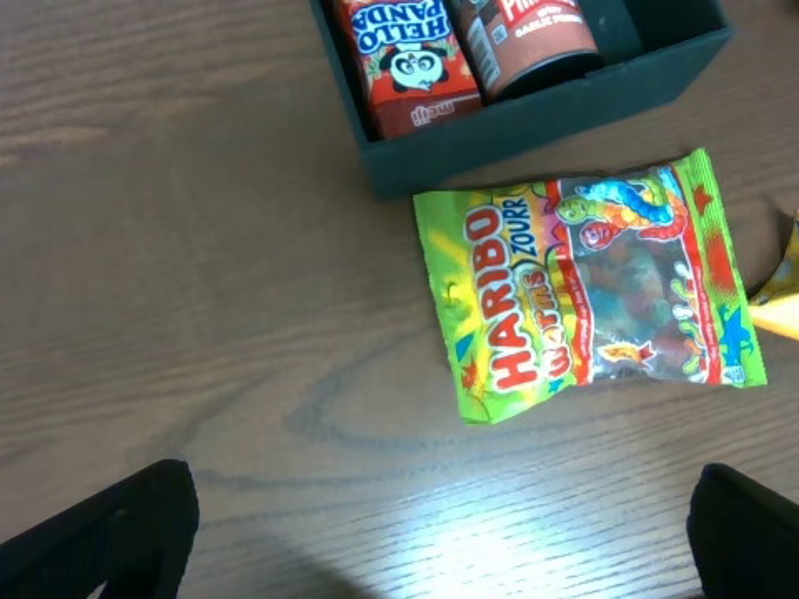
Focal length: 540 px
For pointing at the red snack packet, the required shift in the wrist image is up.
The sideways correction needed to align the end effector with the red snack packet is 0.011 m left.
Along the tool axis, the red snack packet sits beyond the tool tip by 0.249 m.
